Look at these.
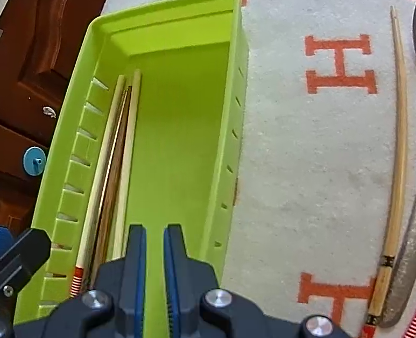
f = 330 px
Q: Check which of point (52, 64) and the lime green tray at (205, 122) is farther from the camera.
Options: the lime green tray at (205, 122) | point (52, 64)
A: point (52, 64)
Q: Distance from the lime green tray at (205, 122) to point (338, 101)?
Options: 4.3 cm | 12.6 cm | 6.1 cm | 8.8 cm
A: 8.8 cm
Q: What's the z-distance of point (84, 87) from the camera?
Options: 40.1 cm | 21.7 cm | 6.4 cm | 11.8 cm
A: 21.7 cm
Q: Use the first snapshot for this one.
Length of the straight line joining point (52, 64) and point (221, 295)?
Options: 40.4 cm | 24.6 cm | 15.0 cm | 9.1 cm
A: 40.4 cm
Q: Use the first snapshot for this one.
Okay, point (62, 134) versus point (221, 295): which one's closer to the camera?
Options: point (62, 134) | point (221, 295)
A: point (221, 295)
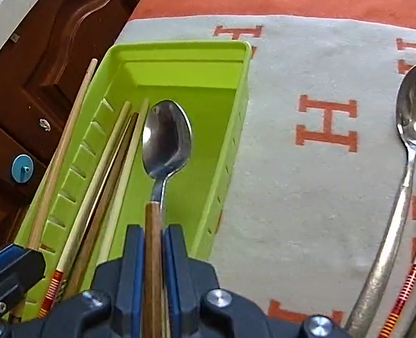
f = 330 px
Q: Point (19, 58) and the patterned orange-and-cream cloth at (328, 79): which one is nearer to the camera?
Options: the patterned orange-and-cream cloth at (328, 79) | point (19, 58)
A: the patterned orange-and-cream cloth at (328, 79)
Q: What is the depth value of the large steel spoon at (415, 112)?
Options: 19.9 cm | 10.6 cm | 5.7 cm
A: 19.9 cm
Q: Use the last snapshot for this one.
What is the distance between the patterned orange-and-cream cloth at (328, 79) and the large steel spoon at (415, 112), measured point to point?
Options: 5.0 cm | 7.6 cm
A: 7.6 cm
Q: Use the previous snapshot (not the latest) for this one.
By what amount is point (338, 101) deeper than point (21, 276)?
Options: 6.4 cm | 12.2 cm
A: 6.4 cm
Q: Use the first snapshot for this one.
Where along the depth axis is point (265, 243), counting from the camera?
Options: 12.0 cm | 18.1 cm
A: 18.1 cm
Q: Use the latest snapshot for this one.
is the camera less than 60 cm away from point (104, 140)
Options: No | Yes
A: Yes
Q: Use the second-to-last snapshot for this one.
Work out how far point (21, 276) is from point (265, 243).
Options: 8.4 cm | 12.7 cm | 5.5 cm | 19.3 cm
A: 12.7 cm
